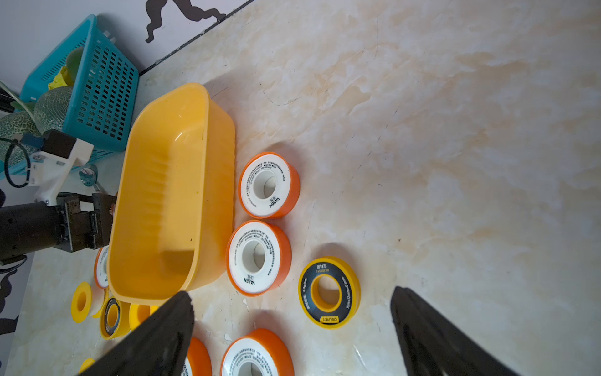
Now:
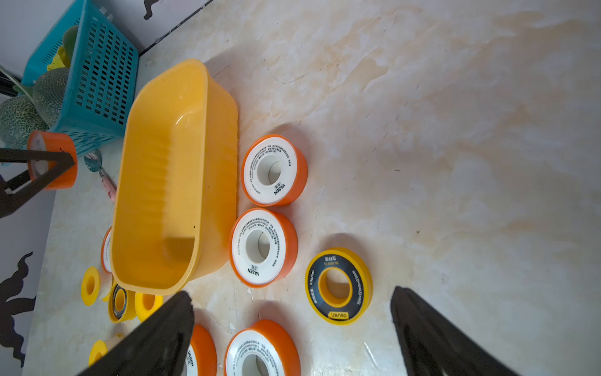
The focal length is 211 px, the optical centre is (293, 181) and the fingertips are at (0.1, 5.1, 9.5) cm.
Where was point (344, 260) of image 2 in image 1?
[334, 267]
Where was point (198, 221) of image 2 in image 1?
[198, 232]
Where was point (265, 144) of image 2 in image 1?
[261, 161]
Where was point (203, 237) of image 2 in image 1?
[202, 247]
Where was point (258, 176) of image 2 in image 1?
[254, 191]
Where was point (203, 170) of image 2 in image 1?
[203, 185]
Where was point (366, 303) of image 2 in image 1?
[354, 307]
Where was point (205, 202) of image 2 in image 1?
[204, 215]
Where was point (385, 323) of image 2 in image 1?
[373, 326]
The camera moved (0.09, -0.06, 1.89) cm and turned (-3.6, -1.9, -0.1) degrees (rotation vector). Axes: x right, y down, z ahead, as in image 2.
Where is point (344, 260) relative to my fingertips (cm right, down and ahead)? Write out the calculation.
In image 1: (334, 267)
Lens distortion: small
Corrected for the turn = (334, 267) rotated by (3.6, 1.9, 0.1) degrees = (340, 253)
Disparity in y = 253 - 260 = -7 px, too small to triangulate
Depth ≈ 17.8 cm
Right of the camera ≈ 4.3 cm
Down from the camera ≈ 6.2 cm
Offset = (right, down, depth) - fingertips = (4.3, 6.2, 17.8) - (0.1, 5.1, 9.5) = (4.2, 1.1, 8.3) cm
Between the fingers? no
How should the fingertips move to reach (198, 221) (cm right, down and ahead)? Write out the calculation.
In image 1: (198, 232)
Lens distortion: small
Corrected for the turn = (198, 232) rotated by (3.6, 1.9, 0.1) degrees = (207, 217)
Disparity in x = 207 - 198 = 9 px, too small to triangulate
Depth ≈ 20.4 cm
Right of the camera ≈ -9.2 cm
Down from the camera ≈ 3.5 cm
Offset = (right, down, depth) - fingertips = (-9.2, 3.5, 20.4) - (0.1, 5.1, 9.5) = (-9.3, -1.6, 10.9) cm
Between the fingers? no
